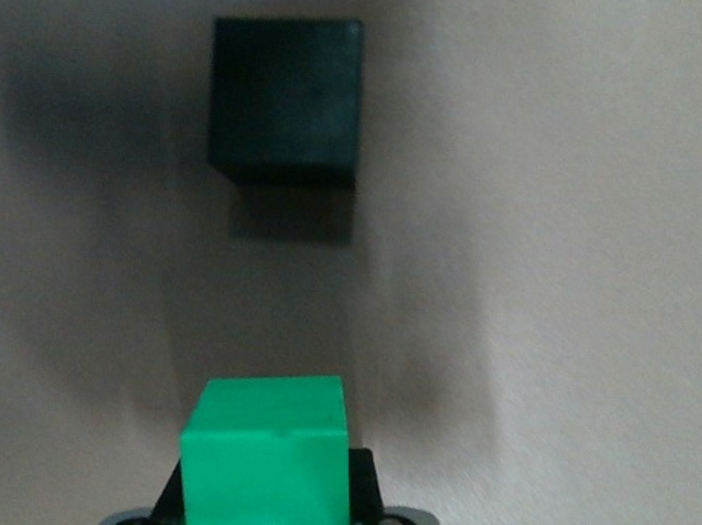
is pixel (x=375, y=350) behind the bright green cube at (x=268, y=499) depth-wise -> yes
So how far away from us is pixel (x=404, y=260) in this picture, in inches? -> 6.7
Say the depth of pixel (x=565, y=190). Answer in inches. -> 6.7
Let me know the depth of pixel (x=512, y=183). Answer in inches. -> 6.7
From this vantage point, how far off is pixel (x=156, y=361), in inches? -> 6.7
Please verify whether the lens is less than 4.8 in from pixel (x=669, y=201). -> no
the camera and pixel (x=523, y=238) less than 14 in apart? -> yes
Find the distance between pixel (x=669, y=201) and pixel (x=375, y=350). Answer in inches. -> 3.7
